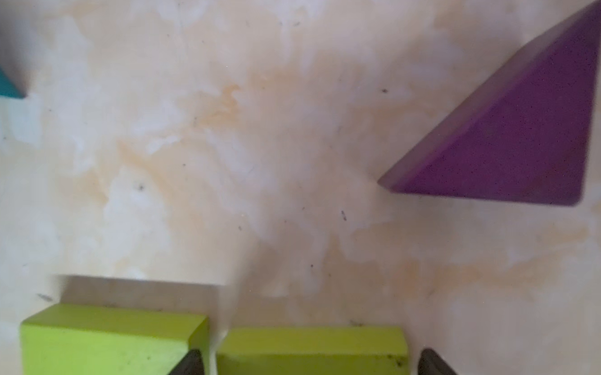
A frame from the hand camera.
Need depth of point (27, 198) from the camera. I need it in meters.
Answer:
Close to 0.114 m.
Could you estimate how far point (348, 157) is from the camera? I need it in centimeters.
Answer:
Depth: 10.0 cm.
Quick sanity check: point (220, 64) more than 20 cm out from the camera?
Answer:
No
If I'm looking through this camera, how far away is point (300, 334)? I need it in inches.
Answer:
The camera is 4.0 in from point (300, 334).
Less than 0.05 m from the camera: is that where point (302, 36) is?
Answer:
No
